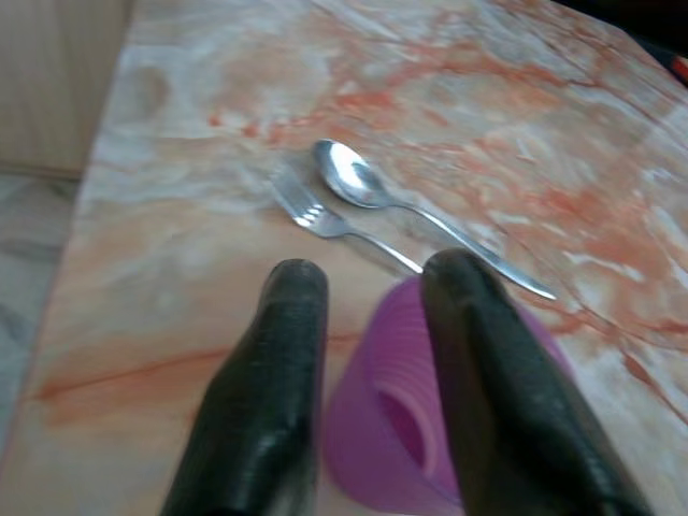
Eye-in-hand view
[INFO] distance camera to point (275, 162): 28 cm
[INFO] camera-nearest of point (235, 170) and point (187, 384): point (187, 384)
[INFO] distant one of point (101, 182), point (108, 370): point (101, 182)
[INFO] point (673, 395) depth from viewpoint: 27 cm
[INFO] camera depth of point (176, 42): 33 cm
